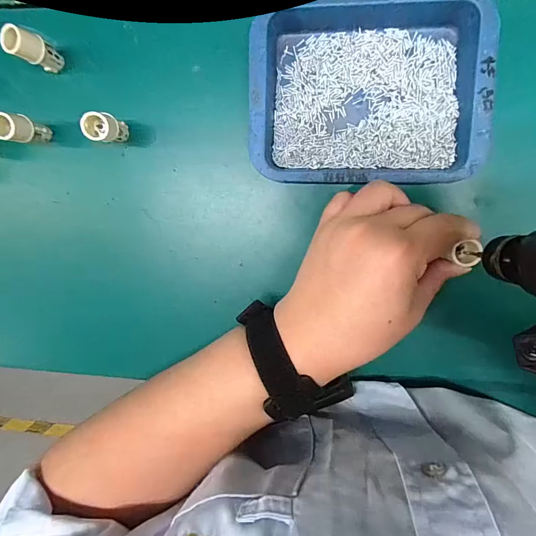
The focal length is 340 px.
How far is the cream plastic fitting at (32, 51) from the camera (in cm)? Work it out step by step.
Opposite edges: (0, 32), (65, 63)
Real size ≈ 5.4 cm
Size in the image = √((65 − 0)² + (63 − 32)²) = 72 px
Distance from the camera = focal length × real size ÷ size in the image = 340 × 5.4 ÷ 72 = 25.5 cm
